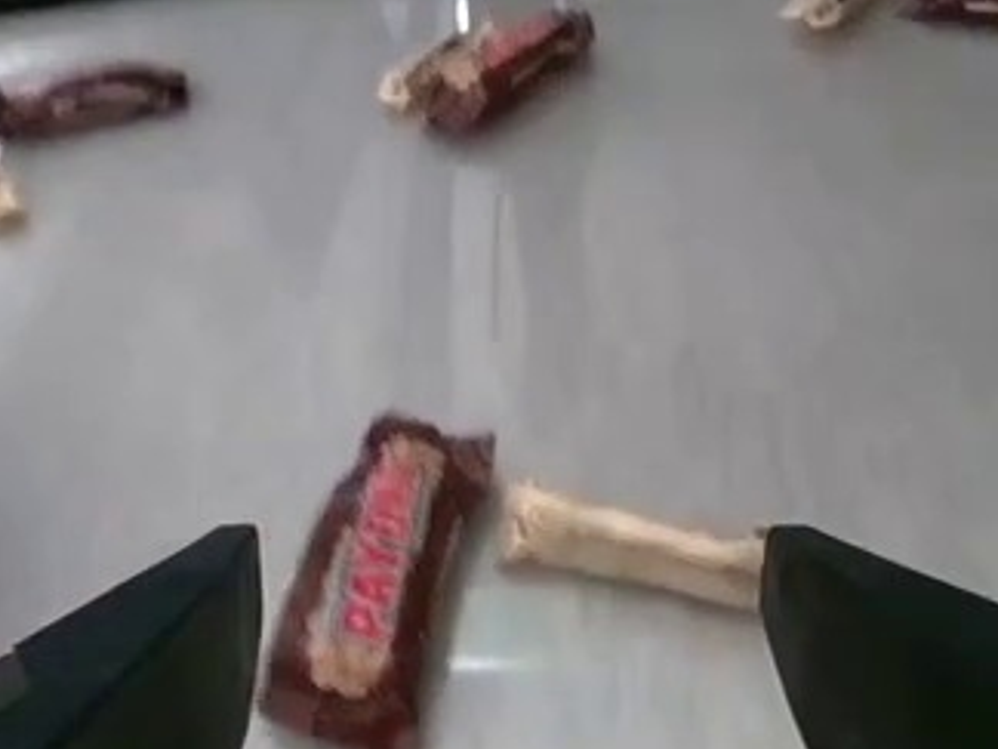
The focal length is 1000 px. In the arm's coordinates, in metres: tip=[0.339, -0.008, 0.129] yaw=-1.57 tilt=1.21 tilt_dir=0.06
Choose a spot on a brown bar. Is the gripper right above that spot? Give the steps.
Brown bar: pixel (377, 584)
Where the gripper would land: below the image
Gap right in the image ≈ -0.038 m
Gap up in the image ≈ 0.085 m
Image right, in the arm's axes = (cos(yaw), sin(yaw)) = (cos(-1.57), sin(-1.57)) = (0.001, -1.000)
Image up, in the arm's axes = (-sin(yaw), cos(yaw)) = (1.000, 0.001)
Move = gap right * image right + gap up * image up = -0.038 * (0.001, -1.000) + 0.085 * (1.000, 0.001) = (0.085, 0.038) m
New position = tip + move = (0.339, -0.008) + (0.085, 0.038) = (0.424, 0.030) m
Distance to move = sqrt(0.085^2 + 0.038^2) = 0.093 m
Lined up (within 0.02 m)? 0.093 >= 0.02, so no
